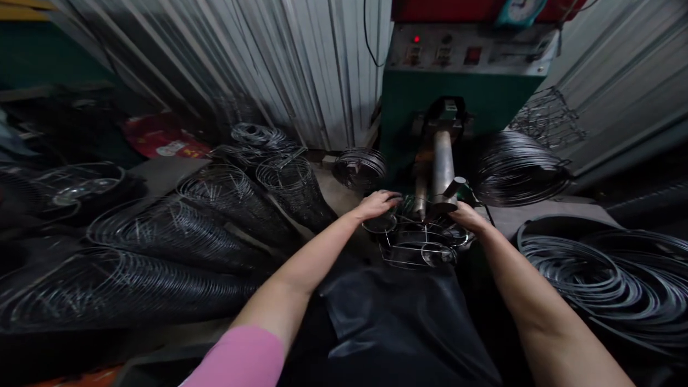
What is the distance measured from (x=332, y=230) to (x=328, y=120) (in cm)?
115.4

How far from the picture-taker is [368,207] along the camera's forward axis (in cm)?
36.4

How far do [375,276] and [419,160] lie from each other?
0.494m

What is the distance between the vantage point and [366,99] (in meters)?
1.014

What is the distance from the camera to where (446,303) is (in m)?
0.374

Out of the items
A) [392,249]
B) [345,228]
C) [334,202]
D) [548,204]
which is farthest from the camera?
[334,202]

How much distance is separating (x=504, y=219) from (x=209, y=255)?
108.5 cm

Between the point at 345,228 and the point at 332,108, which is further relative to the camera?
the point at 332,108

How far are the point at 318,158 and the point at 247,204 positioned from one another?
950 mm

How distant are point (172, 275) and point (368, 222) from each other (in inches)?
28.98

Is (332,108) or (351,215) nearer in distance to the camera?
(351,215)

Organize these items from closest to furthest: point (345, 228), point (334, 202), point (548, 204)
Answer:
point (345, 228) → point (548, 204) → point (334, 202)

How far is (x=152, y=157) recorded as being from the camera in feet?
4.086

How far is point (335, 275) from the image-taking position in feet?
1.507

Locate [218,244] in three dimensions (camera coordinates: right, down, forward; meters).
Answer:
(-0.462, 0.254, 0.729)

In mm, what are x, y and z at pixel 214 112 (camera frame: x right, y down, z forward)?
(-830, -704, 1295)

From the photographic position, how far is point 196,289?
0.622 m

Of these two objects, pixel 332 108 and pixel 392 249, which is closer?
pixel 392 249

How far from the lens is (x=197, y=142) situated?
4.646 feet

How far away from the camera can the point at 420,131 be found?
1.487 feet

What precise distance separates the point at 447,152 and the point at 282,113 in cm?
127.3

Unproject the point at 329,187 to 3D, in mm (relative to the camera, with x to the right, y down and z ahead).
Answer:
(-104, -63, 1399)

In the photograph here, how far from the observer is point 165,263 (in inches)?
22.65
